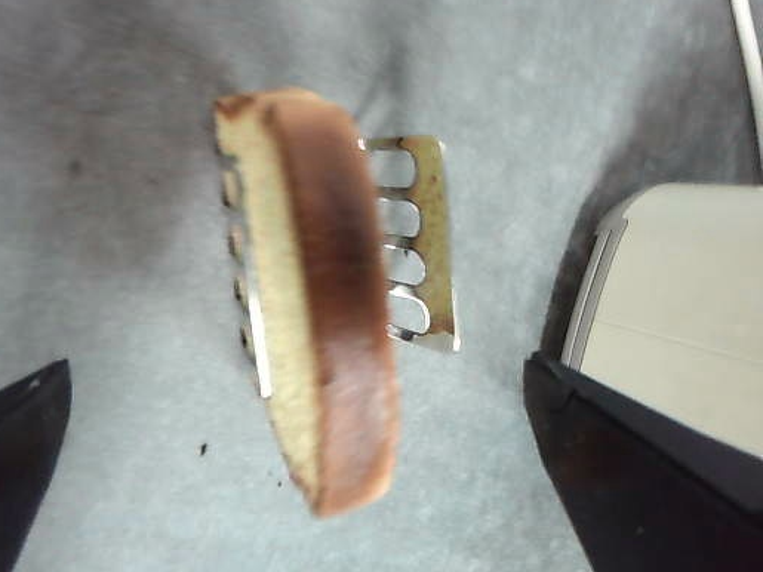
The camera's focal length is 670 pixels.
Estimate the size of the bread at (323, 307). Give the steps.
Real span ≈ 9.8 cm
Endpoints: (282, 89), (360, 504)
Span in the image = √((360 - 282)² + (504 - 89)²) = 422 px
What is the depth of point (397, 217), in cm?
29.8
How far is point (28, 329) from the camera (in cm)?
24.8
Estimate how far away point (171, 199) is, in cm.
26.3
